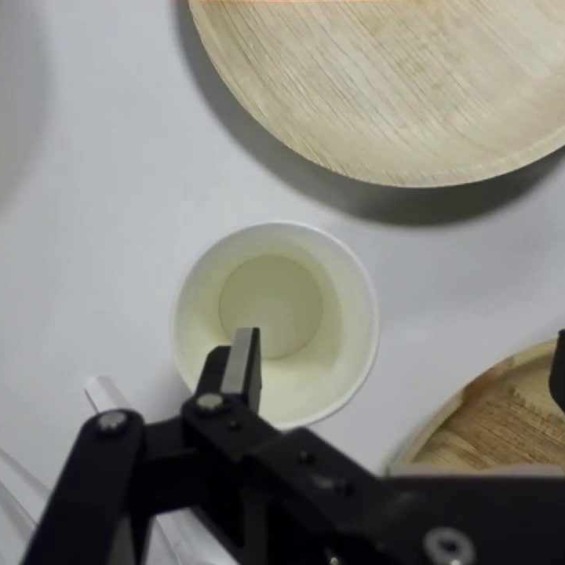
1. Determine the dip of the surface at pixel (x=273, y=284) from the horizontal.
1 deg
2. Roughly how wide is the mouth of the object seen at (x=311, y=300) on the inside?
7.0 centimetres
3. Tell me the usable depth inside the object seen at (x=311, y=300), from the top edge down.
8.6 centimetres
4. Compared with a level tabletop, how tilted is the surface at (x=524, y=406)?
5 deg
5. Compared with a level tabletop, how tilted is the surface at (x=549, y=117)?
37 deg
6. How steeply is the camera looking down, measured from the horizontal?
86 deg
